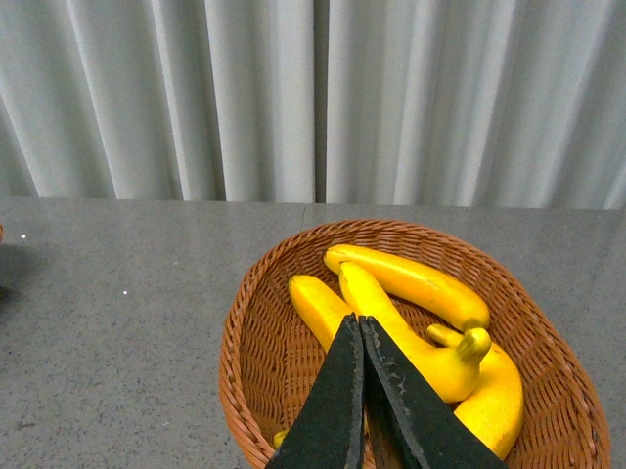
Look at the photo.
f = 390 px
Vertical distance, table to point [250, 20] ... 27.1 centimetres
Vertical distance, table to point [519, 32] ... 26.1 centimetres
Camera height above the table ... 27.4 centimetres
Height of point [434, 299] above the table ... 4.0 centimetres
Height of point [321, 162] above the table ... 6.3 centimetres
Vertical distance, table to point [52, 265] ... 0.0 centimetres
